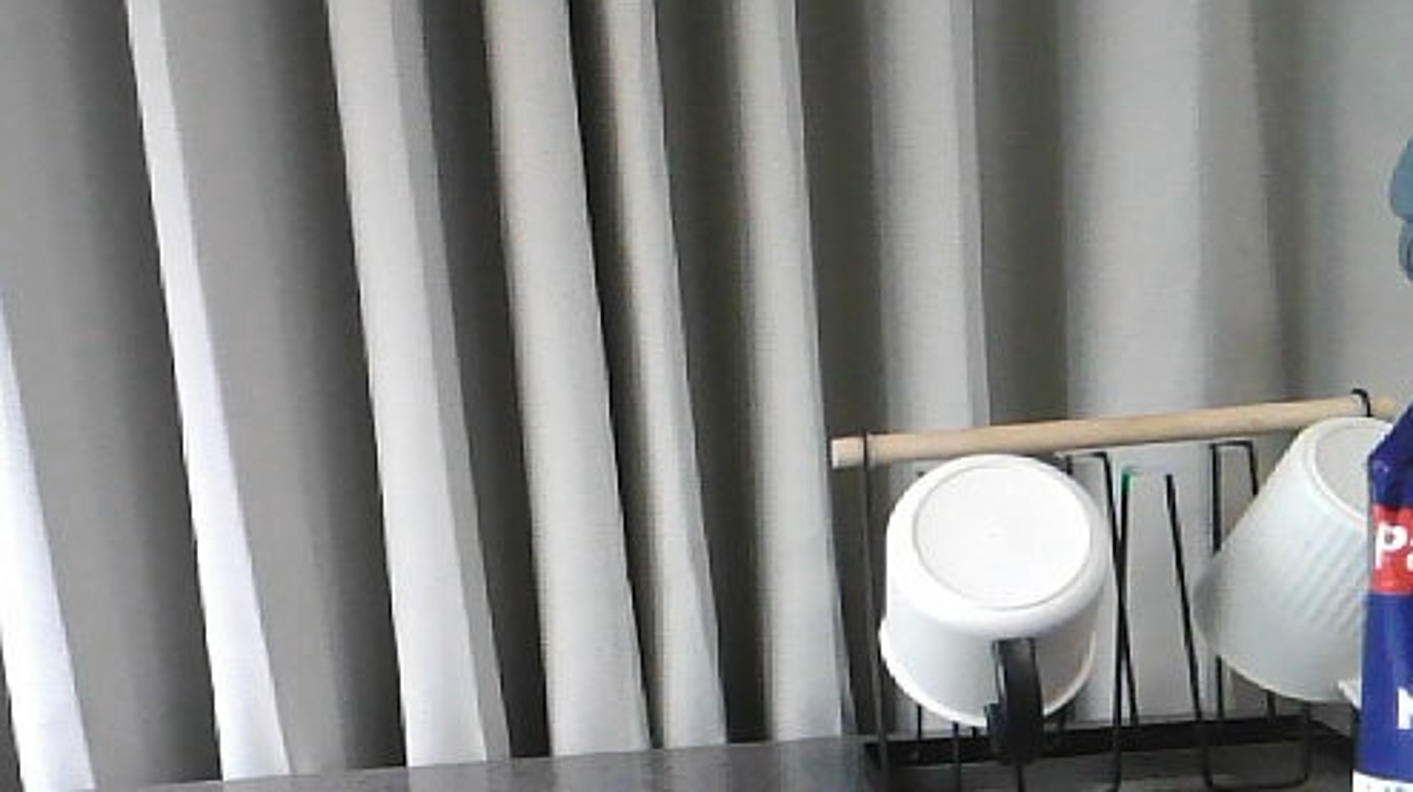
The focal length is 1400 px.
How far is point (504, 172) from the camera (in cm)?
76.2
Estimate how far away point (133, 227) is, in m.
0.800
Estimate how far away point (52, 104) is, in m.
0.769
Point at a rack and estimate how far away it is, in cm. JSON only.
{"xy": [1231, 767], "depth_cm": 66.6}
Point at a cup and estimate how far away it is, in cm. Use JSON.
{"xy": [1282, 593], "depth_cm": 58.7}
